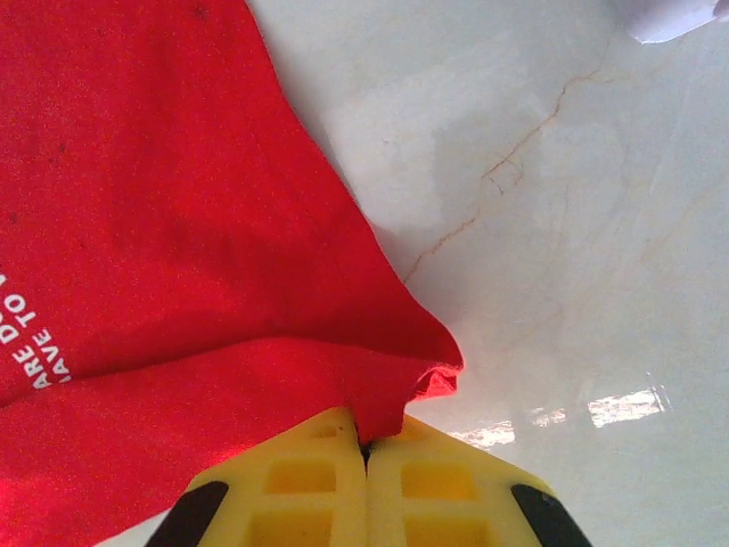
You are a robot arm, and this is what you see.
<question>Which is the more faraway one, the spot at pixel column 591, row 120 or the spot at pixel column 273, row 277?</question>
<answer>the spot at pixel column 273, row 277</answer>
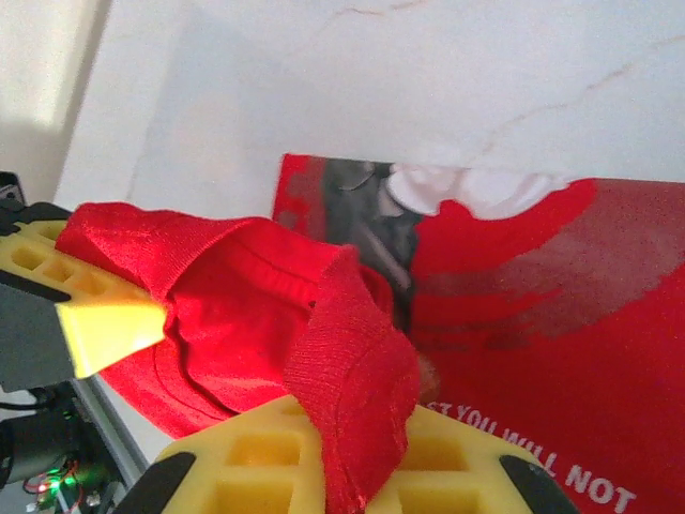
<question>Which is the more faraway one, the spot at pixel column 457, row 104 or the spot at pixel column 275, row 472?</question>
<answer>the spot at pixel column 457, row 104</answer>
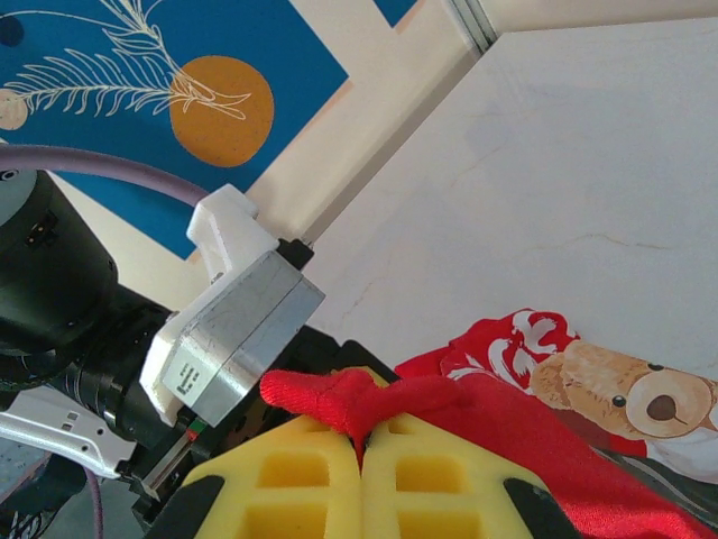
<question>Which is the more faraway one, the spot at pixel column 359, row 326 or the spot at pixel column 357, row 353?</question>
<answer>the spot at pixel column 359, row 326</answer>
